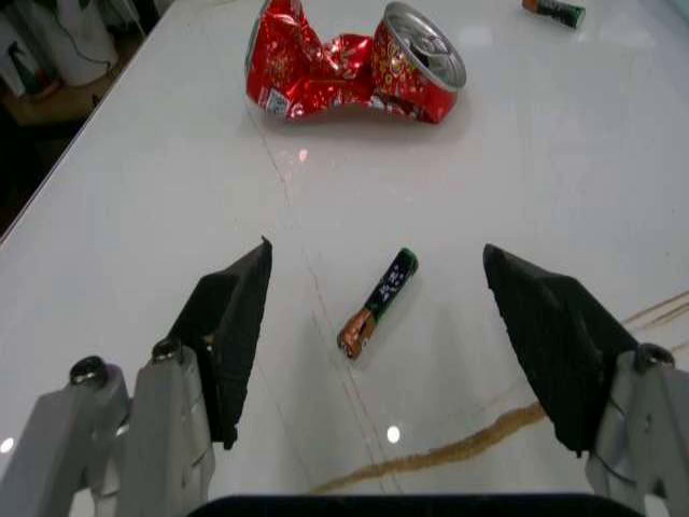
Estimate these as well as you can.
Could you check if the point at 423,248 is closer to the camera than 400 mm?
=> yep
the depth at the point at 384,403 (millimetres)? Digits only.
=> 127
From this vantage point, how far off is the point at 325,282 (millimetres)? Digits only.
=> 157
depth of the point at 321,74
(Unit: millimetres) Digits only.
=> 207
Is the point at 102,36 less than 1000 mm out from the lens?
=> nope
Is the point at 76,95 or is the point at 574,126 the farther one from the camera?
=> point at 76,95
